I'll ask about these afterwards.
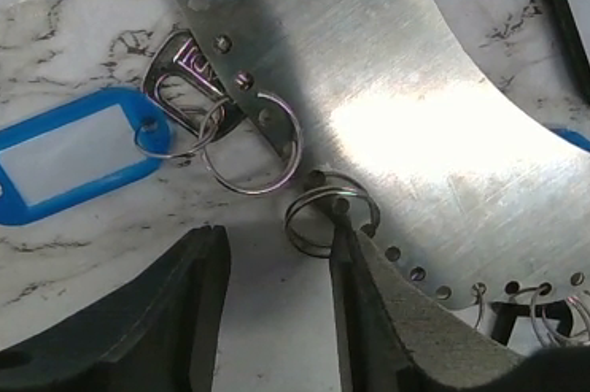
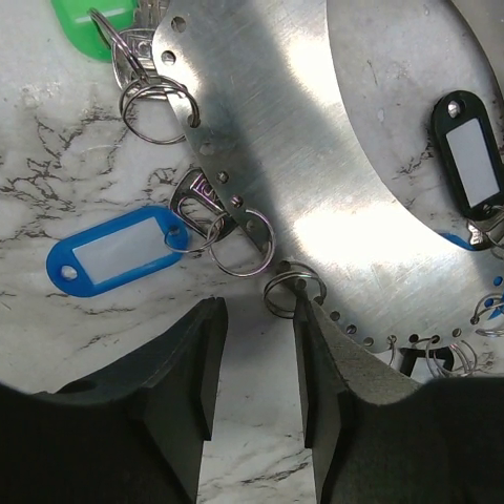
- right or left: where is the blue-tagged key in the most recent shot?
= left
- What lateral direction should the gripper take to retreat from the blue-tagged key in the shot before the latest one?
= right
